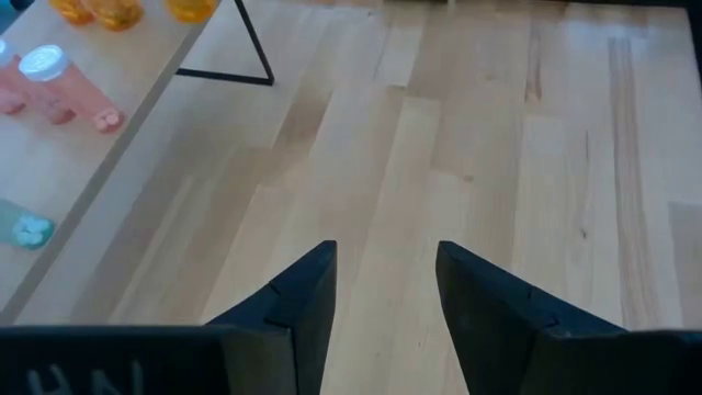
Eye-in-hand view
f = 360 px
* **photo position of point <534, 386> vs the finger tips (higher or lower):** lower
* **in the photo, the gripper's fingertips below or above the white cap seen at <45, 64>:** below
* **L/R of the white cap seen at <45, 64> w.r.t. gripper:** left
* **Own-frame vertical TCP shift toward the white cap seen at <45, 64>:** up
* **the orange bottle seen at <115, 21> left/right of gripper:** left
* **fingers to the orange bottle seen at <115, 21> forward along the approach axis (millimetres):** 261
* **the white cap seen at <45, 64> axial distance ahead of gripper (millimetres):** 139
